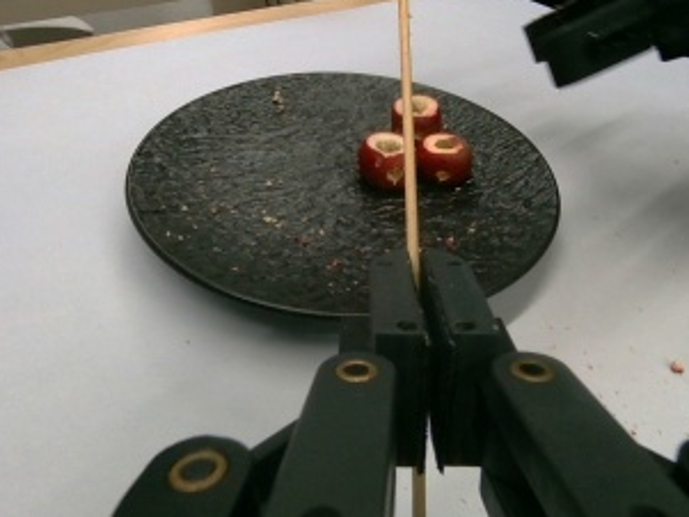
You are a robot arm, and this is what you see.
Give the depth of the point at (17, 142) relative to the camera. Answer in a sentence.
Looking through the camera, the point at (17, 142) is about 28.9 centimeters away.

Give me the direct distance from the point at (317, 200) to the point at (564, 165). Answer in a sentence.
Measured point to point, the point at (317, 200) and the point at (564, 165) are 16.1 centimeters apart.

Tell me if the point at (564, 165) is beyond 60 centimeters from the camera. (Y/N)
N

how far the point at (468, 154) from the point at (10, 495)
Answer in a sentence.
From the point at (468, 154) to the point at (10, 495) it is 23.1 centimeters.

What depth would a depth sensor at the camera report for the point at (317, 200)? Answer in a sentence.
Seen from the camera, the point at (317, 200) lies at a depth of 24.7 centimeters.

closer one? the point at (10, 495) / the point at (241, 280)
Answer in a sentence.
In the comparison between the point at (10, 495) and the point at (241, 280), the closer to the camera is the point at (10, 495).

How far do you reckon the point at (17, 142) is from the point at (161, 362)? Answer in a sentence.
The estimated distance from the point at (161, 362) to the point at (17, 142) is 19.0 centimeters.

